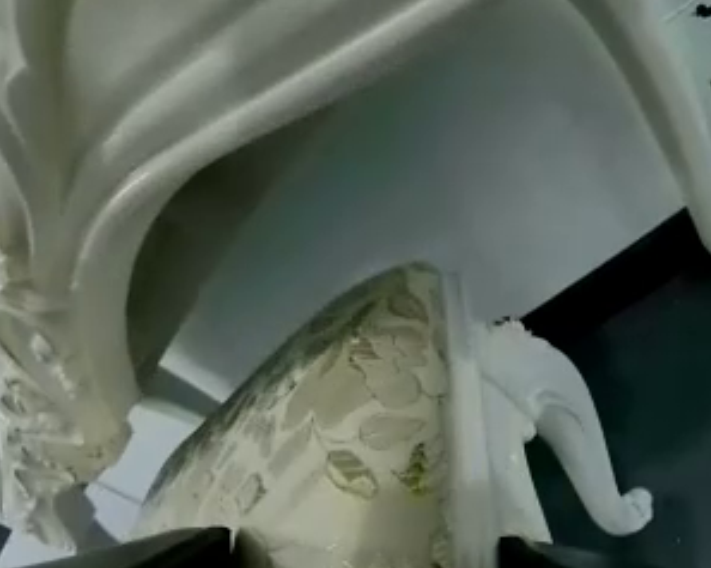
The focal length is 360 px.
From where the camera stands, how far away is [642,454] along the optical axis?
38.1 centimetres

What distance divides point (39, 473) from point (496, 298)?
617 mm

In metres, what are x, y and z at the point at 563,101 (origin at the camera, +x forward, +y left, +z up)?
(0.415, -0.260, 0.240)

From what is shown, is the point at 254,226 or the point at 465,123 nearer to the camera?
the point at 465,123

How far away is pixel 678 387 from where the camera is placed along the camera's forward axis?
39.9 centimetres

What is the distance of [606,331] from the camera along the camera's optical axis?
557mm

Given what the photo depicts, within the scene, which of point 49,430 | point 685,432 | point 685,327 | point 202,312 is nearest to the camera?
point 49,430

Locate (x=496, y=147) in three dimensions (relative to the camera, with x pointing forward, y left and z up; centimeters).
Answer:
(45.9, -18.3, 18.3)

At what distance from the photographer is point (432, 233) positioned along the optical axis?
534 millimetres

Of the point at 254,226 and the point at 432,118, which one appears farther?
the point at 254,226

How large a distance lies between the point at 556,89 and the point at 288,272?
18.01 inches

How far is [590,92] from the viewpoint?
15.82 inches

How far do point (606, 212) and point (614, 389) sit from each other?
0.272 metres

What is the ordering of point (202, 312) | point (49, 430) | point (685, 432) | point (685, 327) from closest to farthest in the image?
1. point (49, 430)
2. point (685, 432)
3. point (685, 327)
4. point (202, 312)

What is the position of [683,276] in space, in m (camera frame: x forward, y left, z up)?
(0.495, -0.550, 0.036)

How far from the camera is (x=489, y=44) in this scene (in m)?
0.393

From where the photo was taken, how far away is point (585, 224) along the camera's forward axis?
0.499 meters

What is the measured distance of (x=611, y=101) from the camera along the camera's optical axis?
401mm

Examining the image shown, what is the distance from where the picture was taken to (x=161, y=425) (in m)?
0.717

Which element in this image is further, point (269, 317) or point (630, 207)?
point (269, 317)

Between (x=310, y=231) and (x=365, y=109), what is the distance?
0.188m

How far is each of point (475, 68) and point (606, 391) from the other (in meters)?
0.500

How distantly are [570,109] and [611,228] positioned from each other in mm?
197
